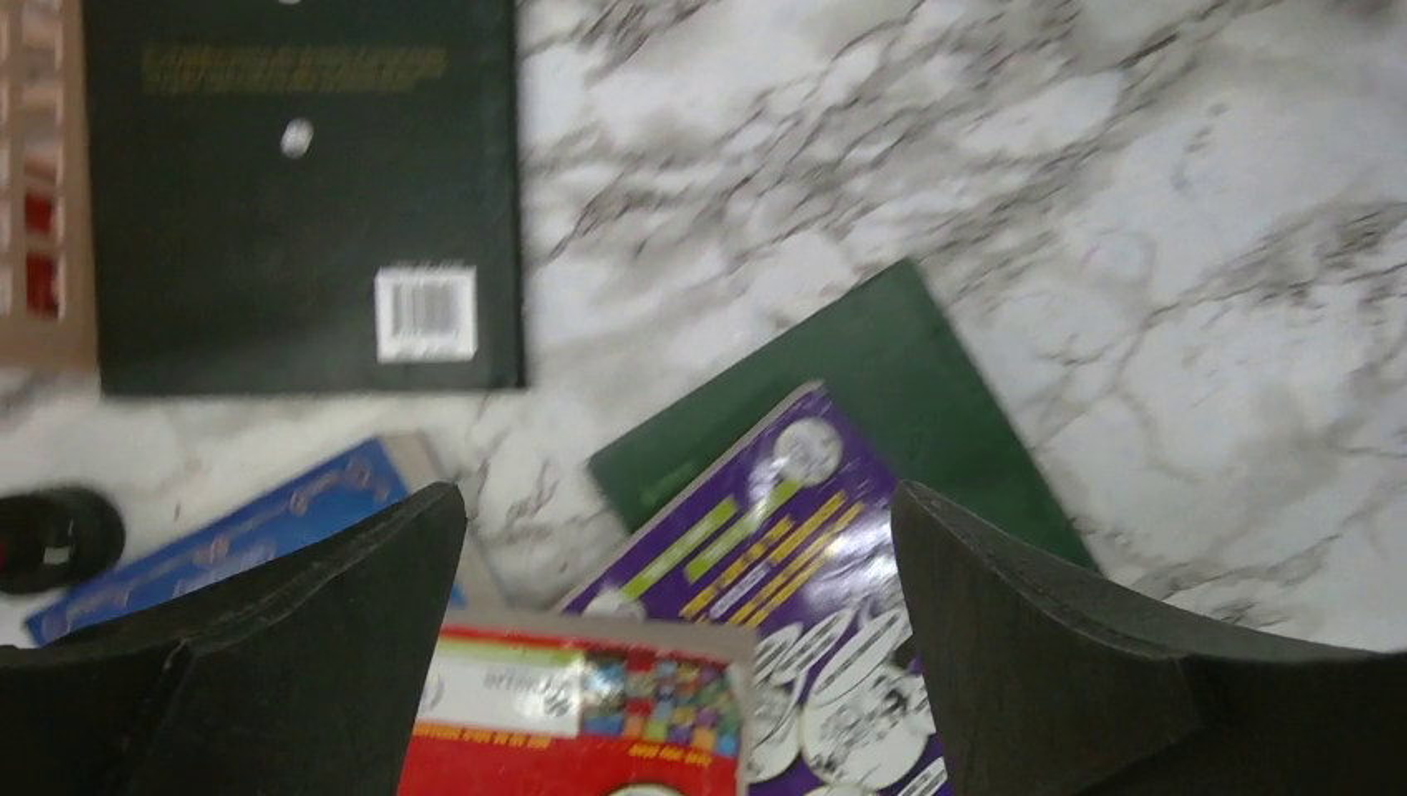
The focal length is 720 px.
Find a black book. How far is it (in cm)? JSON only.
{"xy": [306, 120], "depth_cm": 25.9}
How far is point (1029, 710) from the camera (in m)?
0.09
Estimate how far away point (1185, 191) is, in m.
0.30
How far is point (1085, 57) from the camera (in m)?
0.30
